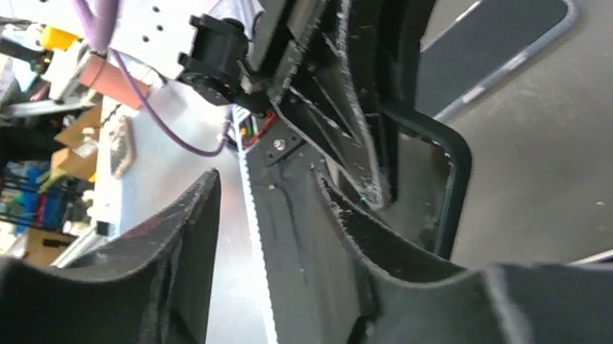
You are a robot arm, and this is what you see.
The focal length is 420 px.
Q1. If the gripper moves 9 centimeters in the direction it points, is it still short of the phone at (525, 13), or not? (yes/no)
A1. yes

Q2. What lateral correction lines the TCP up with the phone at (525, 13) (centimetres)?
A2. Estimate: 21 centimeters to the right.

